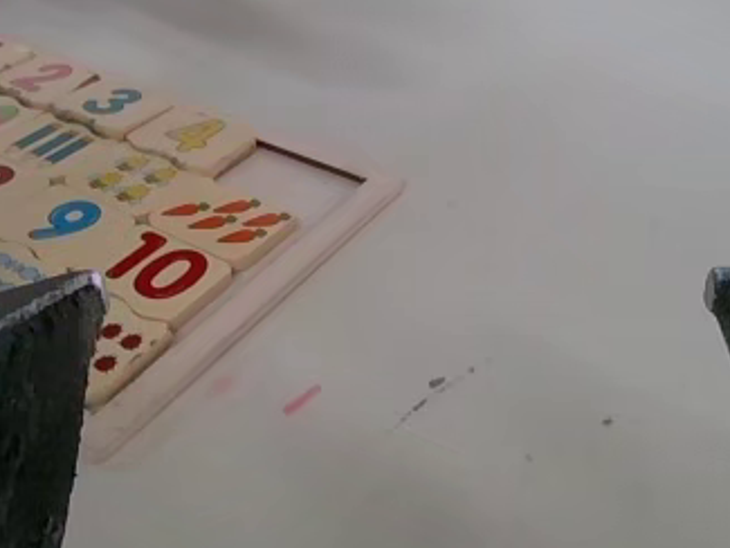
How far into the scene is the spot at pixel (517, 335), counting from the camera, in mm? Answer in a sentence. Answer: The depth of the spot at pixel (517, 335) is 216 mm.
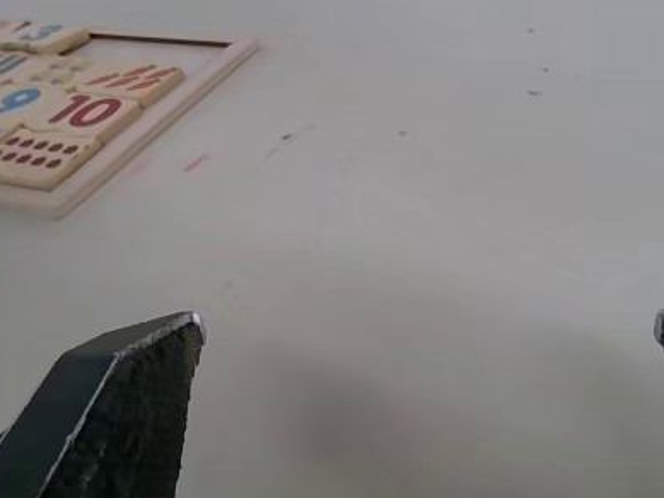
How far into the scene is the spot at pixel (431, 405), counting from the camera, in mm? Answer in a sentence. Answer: The depth of the spot at pixel (431, 405) is 129 mm.
